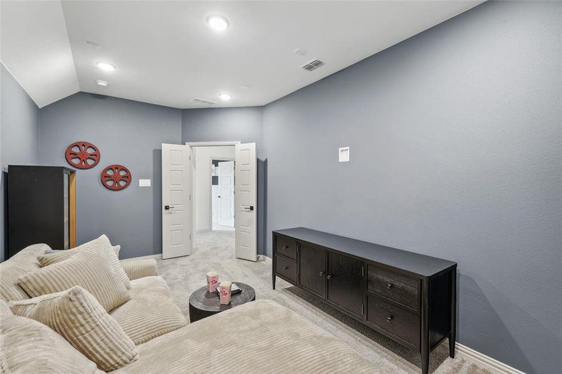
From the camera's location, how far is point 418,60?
2396 millimetres

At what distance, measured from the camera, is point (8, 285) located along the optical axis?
1.33 m

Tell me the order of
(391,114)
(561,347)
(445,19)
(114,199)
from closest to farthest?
(561,347), (445,19), (391,114), (114,199)

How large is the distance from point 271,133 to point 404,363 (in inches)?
141

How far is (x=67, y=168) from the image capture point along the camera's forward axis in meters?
2.84

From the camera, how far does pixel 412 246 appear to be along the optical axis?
8.00ft

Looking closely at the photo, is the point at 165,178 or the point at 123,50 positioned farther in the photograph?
the point at 165,178

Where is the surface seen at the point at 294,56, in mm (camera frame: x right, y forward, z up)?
(152, 2865, 1446)

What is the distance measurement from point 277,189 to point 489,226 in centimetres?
293

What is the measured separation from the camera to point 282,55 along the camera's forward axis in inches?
112

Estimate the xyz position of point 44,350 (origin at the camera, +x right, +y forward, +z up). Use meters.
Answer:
(-0.74, 0.81, -0.51)

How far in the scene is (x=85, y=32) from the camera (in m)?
2.43

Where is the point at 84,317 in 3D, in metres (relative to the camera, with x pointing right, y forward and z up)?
(-0.81, 1.07, -0.54)

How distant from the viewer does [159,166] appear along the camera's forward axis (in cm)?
473

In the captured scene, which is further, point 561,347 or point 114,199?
point 114,199

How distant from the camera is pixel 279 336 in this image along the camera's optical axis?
4.35 feet

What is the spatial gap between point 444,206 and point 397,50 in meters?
1.57

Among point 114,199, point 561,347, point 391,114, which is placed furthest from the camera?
point 114,199

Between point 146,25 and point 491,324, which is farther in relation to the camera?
point 146,25

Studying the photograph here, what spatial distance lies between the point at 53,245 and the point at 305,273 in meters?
2.54

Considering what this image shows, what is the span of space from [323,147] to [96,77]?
10.4 feet

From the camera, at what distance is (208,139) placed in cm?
484

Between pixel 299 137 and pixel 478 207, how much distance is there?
241 cm
